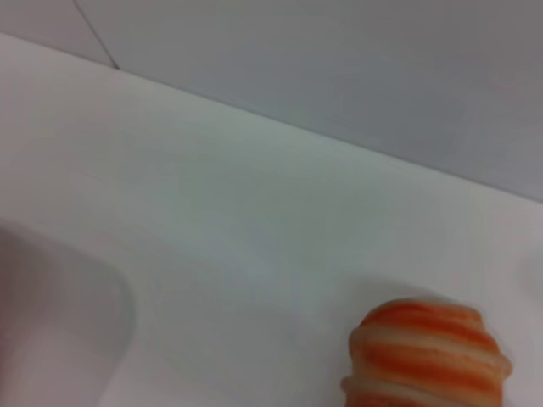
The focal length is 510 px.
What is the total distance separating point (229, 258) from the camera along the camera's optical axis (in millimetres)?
319

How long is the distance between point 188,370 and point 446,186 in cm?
19.0

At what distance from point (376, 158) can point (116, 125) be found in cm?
18.4

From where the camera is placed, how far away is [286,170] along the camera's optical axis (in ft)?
1.11

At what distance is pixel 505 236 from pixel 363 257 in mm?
83

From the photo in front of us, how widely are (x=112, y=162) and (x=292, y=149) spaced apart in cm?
12.5

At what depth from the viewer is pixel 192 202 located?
33.8 centimetres

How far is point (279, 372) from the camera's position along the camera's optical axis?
11.41 inches

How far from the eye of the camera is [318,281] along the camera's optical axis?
0.31 meters

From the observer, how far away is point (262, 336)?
0.30 metres

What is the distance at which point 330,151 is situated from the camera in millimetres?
339

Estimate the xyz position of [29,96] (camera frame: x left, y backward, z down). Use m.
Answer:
(0.184, -0.385, -0.081)

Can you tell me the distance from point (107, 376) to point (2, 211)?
13.4 cm

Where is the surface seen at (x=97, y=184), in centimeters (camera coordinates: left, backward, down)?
(12.2, -35.1, -1.4)

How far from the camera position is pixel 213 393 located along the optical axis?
28.8 cm

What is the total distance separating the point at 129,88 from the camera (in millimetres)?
377

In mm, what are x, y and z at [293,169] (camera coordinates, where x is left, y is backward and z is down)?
(-10, -339, -24)

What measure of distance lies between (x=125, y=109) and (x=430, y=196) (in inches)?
8.65
